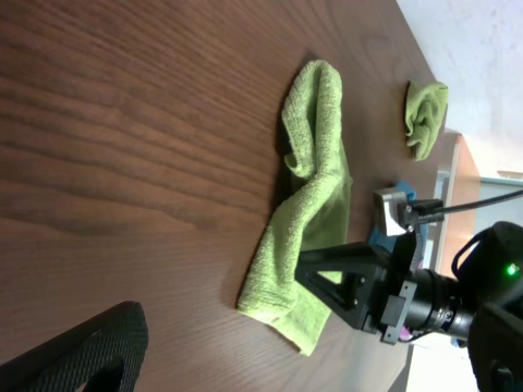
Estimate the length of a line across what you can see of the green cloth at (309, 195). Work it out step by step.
True span ≈ 26.4 cm
Edges: (278, 330), (338, 73)
Span in pixels = sqrt((338 - 278)^2 + (330 - 73)^2) = 264 px
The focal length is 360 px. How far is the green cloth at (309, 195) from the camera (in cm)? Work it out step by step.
Distance = focal length * true span / span in pixels = 360 * 26.4 / 264 = 36.0 cm
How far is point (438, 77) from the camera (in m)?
0.853
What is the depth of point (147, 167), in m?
0.215
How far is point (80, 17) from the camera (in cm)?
17.0
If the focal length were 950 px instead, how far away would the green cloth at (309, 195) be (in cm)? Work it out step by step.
Distance = focal length * true span / span in pixels = 950 * 26.4 / 264 = 95.0 cm
